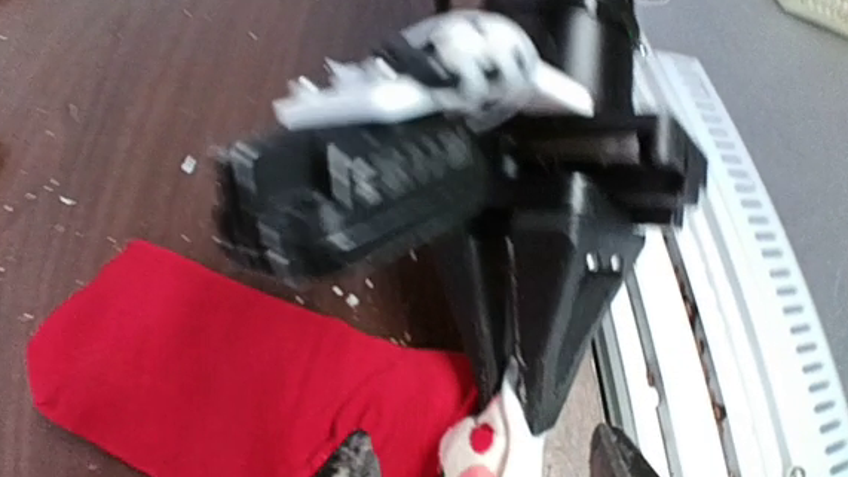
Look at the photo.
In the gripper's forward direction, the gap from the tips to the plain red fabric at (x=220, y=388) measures 47 millimeters.
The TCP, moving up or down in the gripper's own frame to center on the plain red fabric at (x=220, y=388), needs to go 42 millimeters down.
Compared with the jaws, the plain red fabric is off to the left.
